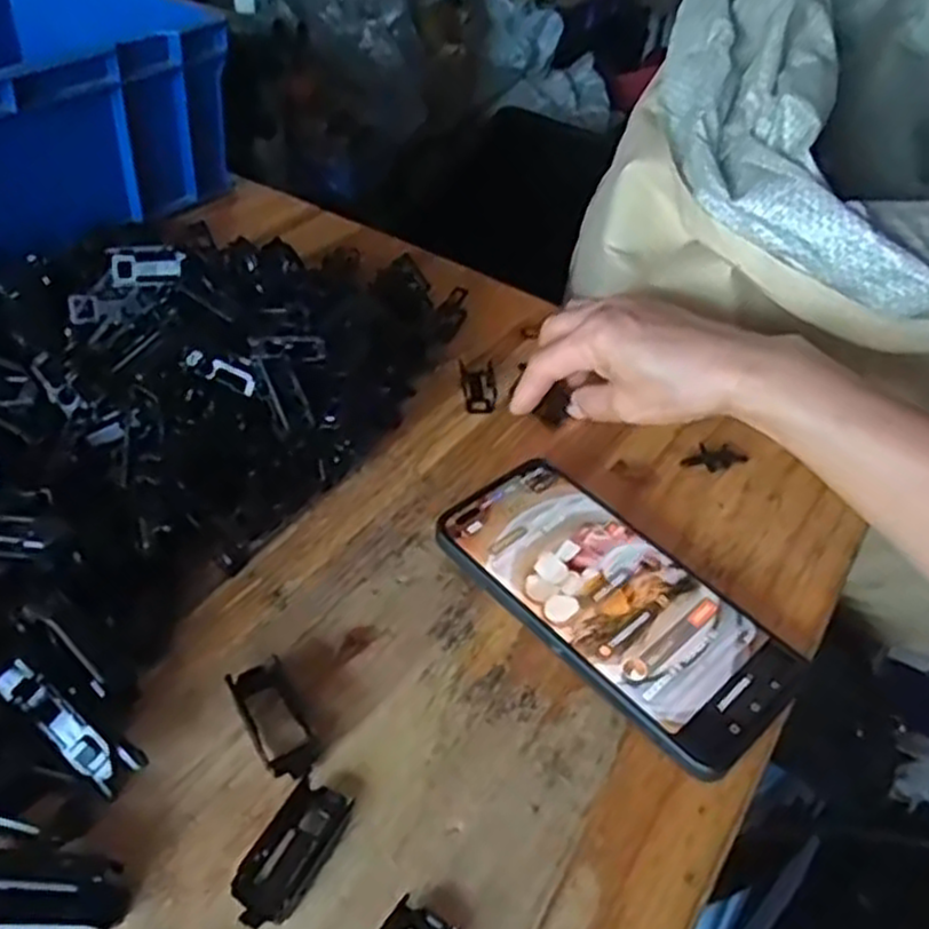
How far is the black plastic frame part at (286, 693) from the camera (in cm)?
33.5
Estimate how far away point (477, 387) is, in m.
0.497
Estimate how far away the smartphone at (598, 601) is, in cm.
38.1
